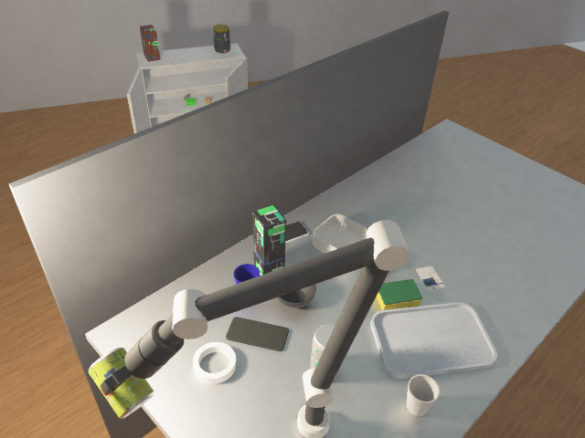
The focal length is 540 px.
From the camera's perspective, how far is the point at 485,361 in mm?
1350

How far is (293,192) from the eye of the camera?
1916mm

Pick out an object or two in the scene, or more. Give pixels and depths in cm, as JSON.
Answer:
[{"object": "tray", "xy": [431, 340], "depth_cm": 139.3}, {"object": "can", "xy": [127, 390], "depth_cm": 97.0}, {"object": "box", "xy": [269, 239], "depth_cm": 142.9}, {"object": "sponge", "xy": [399, 295], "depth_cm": 146.7}]

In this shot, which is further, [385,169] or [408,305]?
[385,169]

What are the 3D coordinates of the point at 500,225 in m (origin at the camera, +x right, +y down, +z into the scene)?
(0.682, 0.023, 1.747)

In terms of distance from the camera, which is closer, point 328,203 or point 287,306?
point 287,306

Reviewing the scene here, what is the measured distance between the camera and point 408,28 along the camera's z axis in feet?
6.230

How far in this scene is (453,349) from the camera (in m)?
1.374

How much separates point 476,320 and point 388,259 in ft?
2.411

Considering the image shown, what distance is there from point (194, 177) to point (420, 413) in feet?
2.811

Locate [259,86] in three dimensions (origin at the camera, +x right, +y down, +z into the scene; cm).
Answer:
(-9.5, -38.0, 153.8)

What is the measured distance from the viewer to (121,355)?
3.275 feet

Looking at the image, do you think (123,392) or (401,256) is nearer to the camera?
(401,256)

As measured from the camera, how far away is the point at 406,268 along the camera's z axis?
5.211 feet

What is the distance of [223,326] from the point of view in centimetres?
141.2

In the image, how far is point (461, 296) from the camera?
151.5 centimetres

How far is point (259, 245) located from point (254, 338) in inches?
10.06

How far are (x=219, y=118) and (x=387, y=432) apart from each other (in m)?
0.906
